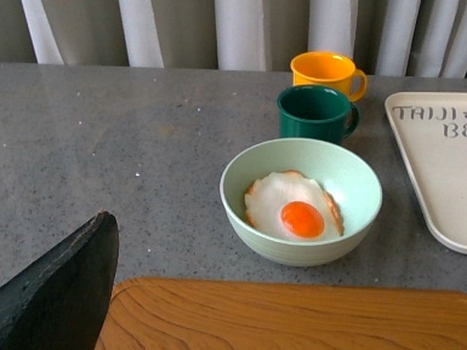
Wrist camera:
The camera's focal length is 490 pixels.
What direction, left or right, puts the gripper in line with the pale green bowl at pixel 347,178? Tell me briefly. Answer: Right, judging by the image.
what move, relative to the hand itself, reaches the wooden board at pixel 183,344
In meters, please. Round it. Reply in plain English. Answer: 0.06 m to the left, 0.22 m down and 0.13 m forward, relative to the hand.
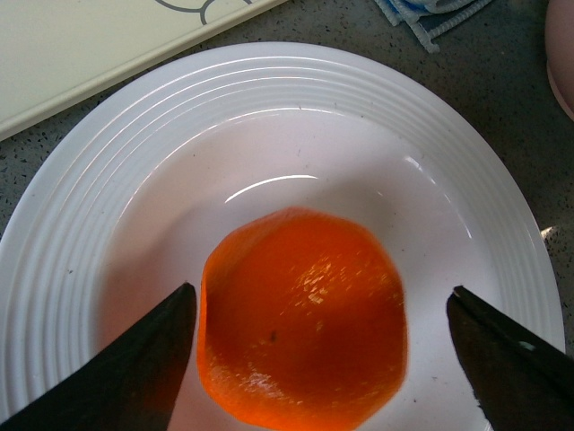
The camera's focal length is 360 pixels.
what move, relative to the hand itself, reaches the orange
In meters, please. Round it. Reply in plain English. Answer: 0.00 m to the left, 0.01 m down and 0.01 m back, relative to the hand.
